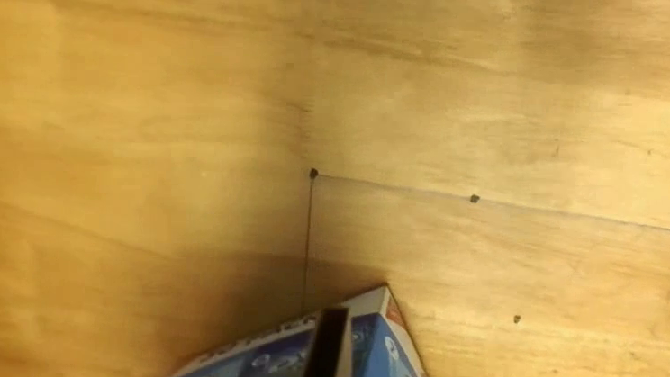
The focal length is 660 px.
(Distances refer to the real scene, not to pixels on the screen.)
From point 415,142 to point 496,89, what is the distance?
59 mm

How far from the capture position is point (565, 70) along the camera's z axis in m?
0.376

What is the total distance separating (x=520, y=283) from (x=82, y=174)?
30.0 centimetres

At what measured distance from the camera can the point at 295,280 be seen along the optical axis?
45.4cm

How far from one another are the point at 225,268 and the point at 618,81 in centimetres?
27.9

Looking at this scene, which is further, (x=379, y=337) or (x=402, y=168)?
(x=402, y=168)

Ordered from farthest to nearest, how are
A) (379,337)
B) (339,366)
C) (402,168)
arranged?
(402,168), (379,337), (339,366)

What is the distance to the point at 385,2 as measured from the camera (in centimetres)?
39.8

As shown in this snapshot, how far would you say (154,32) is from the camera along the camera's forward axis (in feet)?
1.413

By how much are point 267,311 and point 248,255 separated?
4.4cm

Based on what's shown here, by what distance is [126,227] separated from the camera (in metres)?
0.468

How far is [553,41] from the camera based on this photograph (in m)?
0.375

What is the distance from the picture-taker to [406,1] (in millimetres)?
395

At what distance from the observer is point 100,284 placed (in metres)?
0.480

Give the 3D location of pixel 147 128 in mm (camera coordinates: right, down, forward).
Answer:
(-120, -38, 448)

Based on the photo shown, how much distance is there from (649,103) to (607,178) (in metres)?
0.049

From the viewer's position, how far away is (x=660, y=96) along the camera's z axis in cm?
36.9

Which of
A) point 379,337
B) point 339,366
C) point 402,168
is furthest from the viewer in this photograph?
point 402,168

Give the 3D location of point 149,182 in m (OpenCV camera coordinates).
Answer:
(-0.122, -0.003, 0.457)

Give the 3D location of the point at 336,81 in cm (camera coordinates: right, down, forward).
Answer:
(0.2, -6.6, 41.5)

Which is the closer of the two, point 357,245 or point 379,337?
point 379,337

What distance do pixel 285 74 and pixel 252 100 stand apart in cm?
2.8
